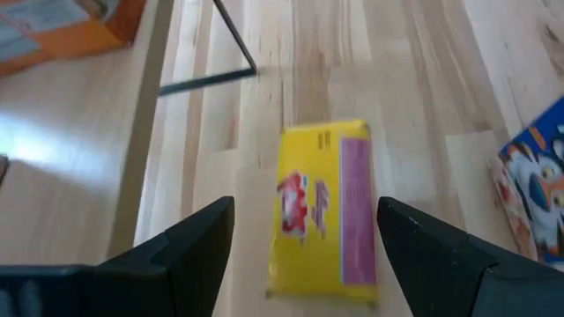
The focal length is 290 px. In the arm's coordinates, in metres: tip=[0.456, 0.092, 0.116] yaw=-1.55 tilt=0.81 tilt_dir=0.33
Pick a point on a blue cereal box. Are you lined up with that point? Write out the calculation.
Blue cereal box: at (527, 170)
Where the gripper would land if lowered straight down: (310, 210)
Error right in the picture: about 0.112 m
Error up in the picture: about 0.035 m
Picture right, in the arm's axes = (cos(yaw), sin(yaw)) = (cos(-1.55), sin(-1.55)) = (0.021, -1.000)
Picture up, in the arm's axes = (-sin(yaw), cos(yaw)) = (1.000, 0.021)
Move = error right * picture right + error up * picture up = 0.112 * (0.021, -1.000) + 0.035 * (1.000, 0.021) = (0.037, -0.111) m
Target = tip + move = (0.456, 0.092) + (0.037, -0.111) = (0.493, -0.019) m
Distance to move = sqrt(0.037^2 + (-0.111)^2) = 0.117 m
Lined up (within 0.02 m)? 0.117 >= 0.02, so no
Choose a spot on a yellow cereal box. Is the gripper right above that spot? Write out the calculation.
Yellow cereal box: at (322, 260)
Where the gripper would land if lowered straight down: (310, 210)
Error right in the picture: about 0.004 m
Error up in the picture: about -0.019 m
Picture right, in the arm's axes = (cos(yaw), sin(yaw)) = (cos(-1.55), sin(-1.55)) = (0.021, -1.000)
Picture up, in the arm's axes = (-sin(yaw), cos(yaw)) = (1.000, 0.021)
Move = error right * picture right + error up * picture up = 0.004 * (0.021, -1.000) + (-0.019) * (1.000, 0.021) = (-0.019, -0.004) m
Target = tip + move = (0.456, 0.092) + (-0.019, -0.004) = (0.437, 0.088) m
Distance to move = sqrt((-0.019)^2 + (-0.004)^2) = 0.019 m
Lined up (within 0.02 m)? 0.019 < 0.02, so yes
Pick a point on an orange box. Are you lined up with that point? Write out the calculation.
Orange box: at (71, 29)
Where the gripper would land if lowered straight down: (310, 210)
Error right in the picture: about -0.094 m
Error up in the picture: about 0.077 m
Picture right, in the arm's axes = (cos(yaw), sin(yaw)) = (cos(-1.55), sin(-1.55)) = (0.021, -1.000)
Picture up, in the arm's axes = (-sin(yaw), cos(yaw)) = (1.000, 0.021)
Move = error right * picture right + error up * picture up = -0.094 * (0.021, -1.000) + 0.077 * (1.000, 0.021) = (0.075, 0.096) m
Target = tip + move = (0.456, 0.092) + (0.075, 0.096) = (0.531, 0.188) m
Distance to move = sqrt(0.075^2 + 0.096^2) = 0.122 m
Lined up (within 0.02 m)? 0.122 >= 0.02, so no
